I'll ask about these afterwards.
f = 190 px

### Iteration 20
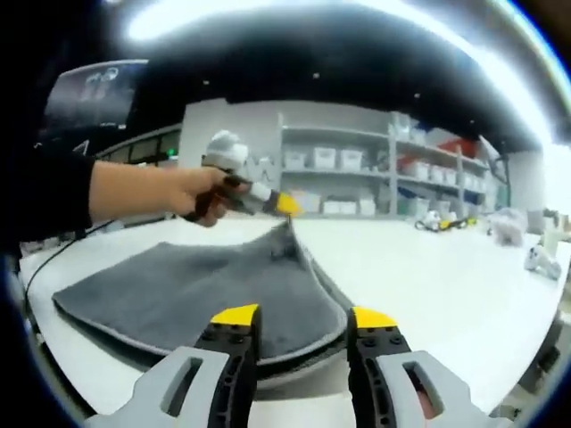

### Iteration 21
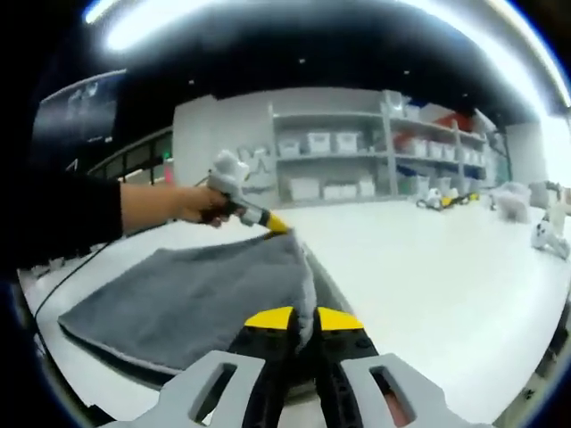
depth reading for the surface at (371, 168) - 2.82 m
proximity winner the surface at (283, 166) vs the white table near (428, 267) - The white table near (428, 267)
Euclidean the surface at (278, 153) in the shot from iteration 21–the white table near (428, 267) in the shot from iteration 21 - 2.24 m
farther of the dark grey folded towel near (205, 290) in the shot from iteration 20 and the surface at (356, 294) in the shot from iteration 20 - The surface at (356, 294) in the shot from iteration 20
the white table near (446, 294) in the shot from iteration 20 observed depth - 0.18 m
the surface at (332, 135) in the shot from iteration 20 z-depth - 2.34 m
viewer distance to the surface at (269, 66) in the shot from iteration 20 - 2.02 m
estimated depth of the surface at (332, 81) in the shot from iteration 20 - 2.39 m
